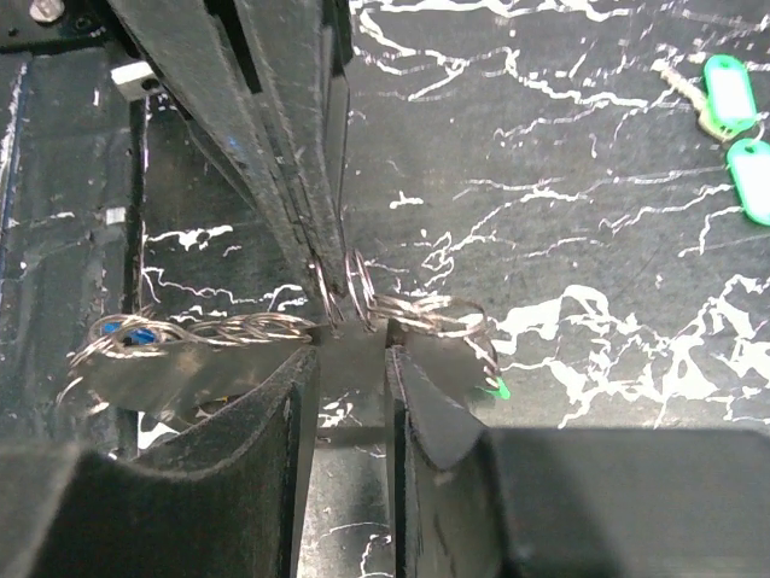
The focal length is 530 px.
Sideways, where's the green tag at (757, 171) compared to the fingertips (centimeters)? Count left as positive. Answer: -19.7
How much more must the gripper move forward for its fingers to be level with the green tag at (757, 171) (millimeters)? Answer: 126
